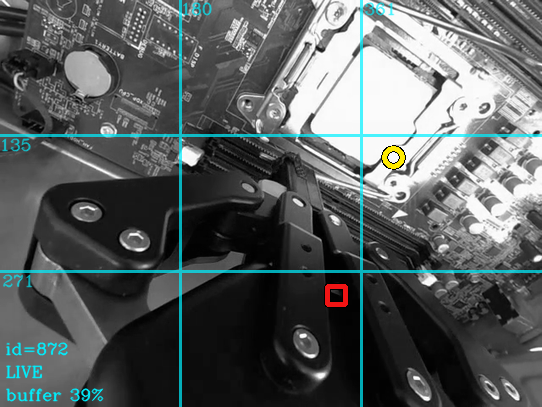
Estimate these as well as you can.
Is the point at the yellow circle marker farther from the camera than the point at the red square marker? yep
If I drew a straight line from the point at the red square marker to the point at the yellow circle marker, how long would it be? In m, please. around 0.092 metres
